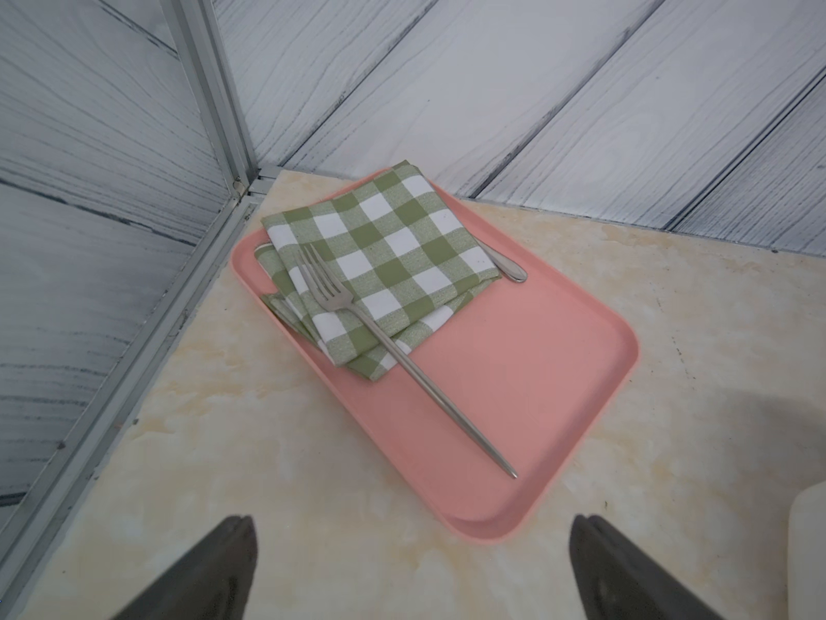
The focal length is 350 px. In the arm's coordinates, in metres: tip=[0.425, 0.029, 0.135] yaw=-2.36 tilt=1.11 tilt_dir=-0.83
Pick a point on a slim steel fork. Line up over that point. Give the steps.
Slim steel fork: at (330, 291)
Spot straight below the gripper: (380, 560)
Error right in the picture ≈ -0.047 m
Error up in the picture ≈ 0.172 m
Picture right, in the arm's axes = (cos(yaw), sin(yaw)) = (cos(-2.36), sin(-2.36)) = (-0.710, -0.704)
Picture up, in the arm's axes = (-sin(yaw), cos(yaw)) = (0.704, -0.710)
Move = error right × picture right + error up × picture up = -0.047 × (-0.710, -0.704) + 0.172 × (0.704, -0.710) = (0.154, -0.089) m
Goal = tip + move = (0.425, 0.029) + (0.154, -0.089) = (0.579, -0.060) m
Length of the move = √(0.154² + (-0.089)²) = 0.178 m
Lined up before moving (within 0.02 m)? 0.178 ≥ 0.02, so no
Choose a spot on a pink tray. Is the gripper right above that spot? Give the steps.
Pink tray: at (533, 356)
Spot straight below the gripper: (380, 560)
Error right in the picture ≈ 0.117 m
Error up in the picture ≈ 0.128 m
Picture right, in the arm's axes = (cos(yaw), sin(yaw)) = (cos(-2.36), sin(-2.36)) = (-0.710, -0.704)
Picture up, in the arm's axes = (-sin(yaw), cos(yaw)) = (0.704, -0.710)
Move = error right × picture right + error up × picture up = 0.117 × (-0.710, -0.704) + 0.128 × (0.704, -0.710) = (0.007, -0.173) m
Goal = tip + move = (0.425, 0.029) + (0.007, -0.173) = (0.432, -0.144) m
Length of the move = √(0.007² + (-0.173)²) = 0.173 m
Lined up (within 0.02 m)? 0.173 ≥ 0.02, so no
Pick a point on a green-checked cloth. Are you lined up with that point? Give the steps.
Green-checked cloth: at (385, 233)
Spot straight below the gripper: (380, 560)
Error right in the picture ≈ -0.003 m
Error up in the picture ≈ 0.235 m
Picture right, in the arm's axes = (cos(yaw), sin(yaw)) = (cos(-2.36), sin(-2.36)) = (-0.710, -0.704)
Picture up, in the arm's axes = (-sin(yaw), cos(yaw)) = (0.704, -0.710)
Move = error right × picture right + error up × picture up = -0.003 × (-0.710, -0.704) + 0.235 × (0.704, -0.710) = (0.168, -0.165) m
Goal = tip + move = (0.425, 0.029) + (0.168, -0.165) = (0.593, -0.136) m
Length of the move = √(0.168² + (-0.165)²) = 0.235 m
Lined up (within 0.02 m)? 0.235 ≥ 0.02, so no
